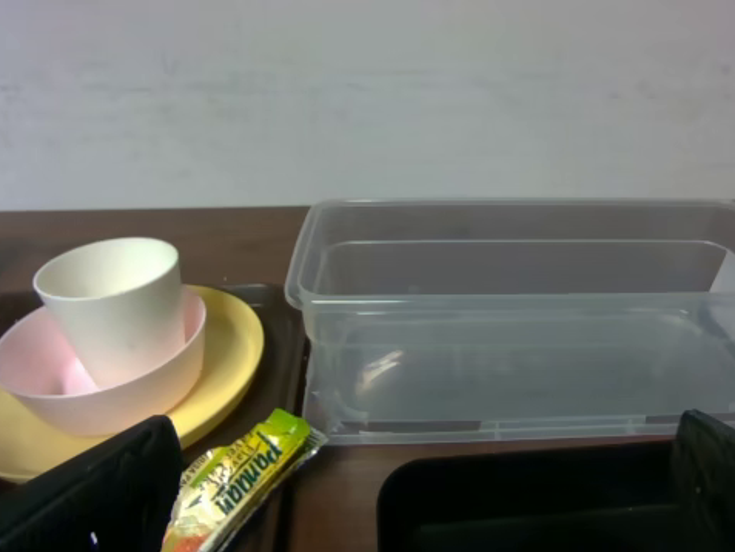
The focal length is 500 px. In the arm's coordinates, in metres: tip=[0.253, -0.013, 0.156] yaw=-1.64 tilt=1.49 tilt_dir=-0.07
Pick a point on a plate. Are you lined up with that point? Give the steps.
Plate: pixel (0, 440)
Where the gripper would land if lowered vertically: below the picture
Offset right in the picture: about -0.243 m
Offset up in the picture: about 0.137 m
Picture right, in the arm's axes = (cos(yaw), sin(yaw)) = (cos(-1.64), sin(-1.64)) = (-0.069, -0.998)
Picture up, in the arm's axes = (-sin(yaw), cos(yaw)) = (0.998, -0.069)
Move = offset right * picture right + offset up * picture up = -0.243 * (-0.069, -0.998) + 0.137 * (0.998, -0.069) = (0.153, 0.233) m
Goal = tip + move = (0.253, -0.013) + (0.153, 0.233) = (0.406, 0.220) m
Length of the move = sqrt(0.153^2 + 0.233^2) = 0.279 m
Lined up (within 0.02 m)? 0.279 >= 0.02, so no
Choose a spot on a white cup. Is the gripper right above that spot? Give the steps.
White cup: pixel (110, 270)
Where the gripper would land if lowered vertically: below the picture
Offset right in the picture: about -0.199 m
Offset up in the picture: about 0.215 m
Picture right, in the arm's axes = (cos(yaw), sin(yaw)) = (cos(-1.64), sin(-1.64)) = (-0.069, -0.998)
Picture up, in the arm's axes = (-sin(yaw), cos(yaw)) = (0.998, -0.069)
Move = offset right * picture right + offset up * picture up = -0.199 * (-0.069, -0.998) + 0.215 * (0.998, -0.069) = (0.228, 0.184) m
Goal = tip + move = (0.253, -0.013) + (0.228, 0.184) = (0.481, 0.171) m
Length of the move = sqrt(0.228^2 + 0.184^2) = 0.293 m
Lined up (within 0.02 m)? 0.293 >= 0.02, so no
